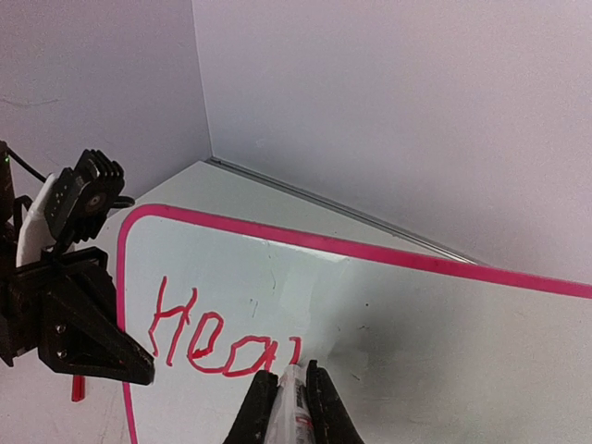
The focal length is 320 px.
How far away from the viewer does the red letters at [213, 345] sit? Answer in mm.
146 mm from the camera.
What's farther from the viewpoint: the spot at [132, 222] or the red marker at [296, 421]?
The spot at [132, 222] is the farther one.
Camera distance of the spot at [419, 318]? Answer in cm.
Roughly 12.2 cm.
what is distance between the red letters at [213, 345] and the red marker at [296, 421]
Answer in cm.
Around 8.9 cm, point to point.
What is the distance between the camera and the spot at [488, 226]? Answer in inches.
Its depth is about 17.4 in.
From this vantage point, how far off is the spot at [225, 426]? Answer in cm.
14.5 cm or so.
